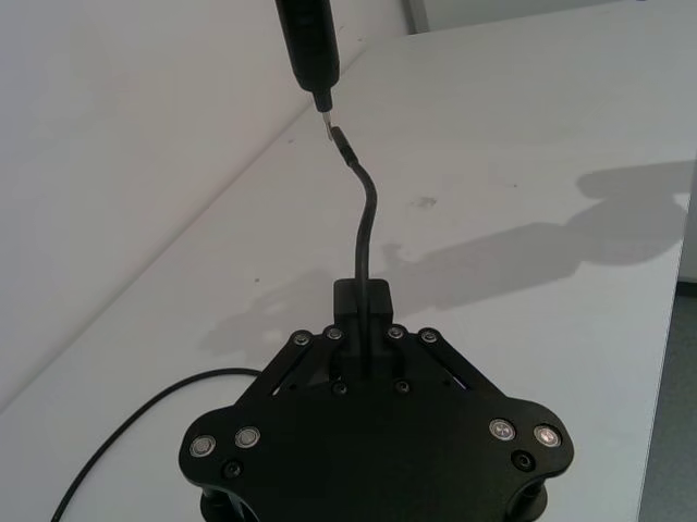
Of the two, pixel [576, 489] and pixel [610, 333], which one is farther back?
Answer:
Pixel [610, 333].
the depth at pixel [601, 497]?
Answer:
Around 212 millimetres.
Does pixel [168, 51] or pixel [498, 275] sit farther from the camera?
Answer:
Pixel [168, 51].
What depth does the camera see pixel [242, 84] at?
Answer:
Around 571 millimetres.
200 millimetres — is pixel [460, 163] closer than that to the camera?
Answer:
No.
